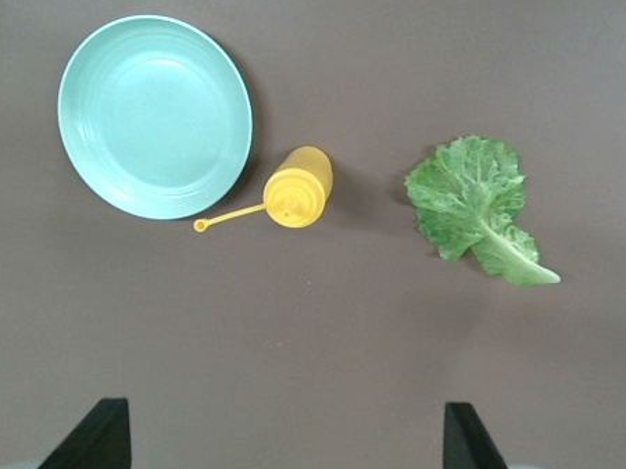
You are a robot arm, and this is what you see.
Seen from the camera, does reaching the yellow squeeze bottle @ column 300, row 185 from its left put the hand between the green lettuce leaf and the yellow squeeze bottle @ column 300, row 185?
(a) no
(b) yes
(a)
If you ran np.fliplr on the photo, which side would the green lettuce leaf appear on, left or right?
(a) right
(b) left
(b)
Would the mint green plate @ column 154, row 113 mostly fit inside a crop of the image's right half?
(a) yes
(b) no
(b)
